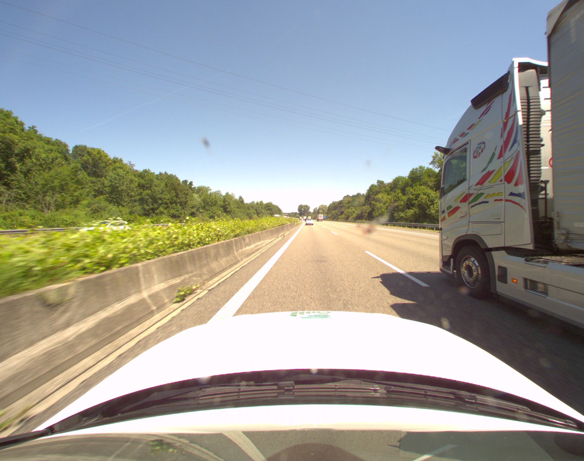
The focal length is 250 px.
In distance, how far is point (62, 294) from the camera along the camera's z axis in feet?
9.93

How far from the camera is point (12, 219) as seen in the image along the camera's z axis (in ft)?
76.1

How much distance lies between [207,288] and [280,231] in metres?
17.4

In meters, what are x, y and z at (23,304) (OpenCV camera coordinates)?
(-2.58, 0.69, 2.64)

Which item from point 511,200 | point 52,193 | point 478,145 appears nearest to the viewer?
point 511,200

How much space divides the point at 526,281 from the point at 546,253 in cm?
56

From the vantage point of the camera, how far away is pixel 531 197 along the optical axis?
3194 mm

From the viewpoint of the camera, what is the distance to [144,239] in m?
4.82

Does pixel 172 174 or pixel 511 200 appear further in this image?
pixel 172 174

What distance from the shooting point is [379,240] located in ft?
53.1

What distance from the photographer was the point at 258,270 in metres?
7.66

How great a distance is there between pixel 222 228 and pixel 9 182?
65201 mm

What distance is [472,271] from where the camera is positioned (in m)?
4.63

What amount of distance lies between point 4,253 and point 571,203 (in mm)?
6557

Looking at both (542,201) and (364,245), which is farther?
(364,245)

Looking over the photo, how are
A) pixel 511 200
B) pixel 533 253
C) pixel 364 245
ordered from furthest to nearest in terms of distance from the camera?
1. pixel 364 245
2. pixel 511 200
3. pixel 533 253

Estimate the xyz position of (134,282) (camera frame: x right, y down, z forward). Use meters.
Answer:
(-2.44, 0.78, 4.13)

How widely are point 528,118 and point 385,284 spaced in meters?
3.83

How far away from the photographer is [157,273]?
4693mm

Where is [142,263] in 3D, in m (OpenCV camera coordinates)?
(-2.47, 0.54, 4.38)

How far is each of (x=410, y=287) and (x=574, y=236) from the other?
302cm

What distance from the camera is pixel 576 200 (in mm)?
2653
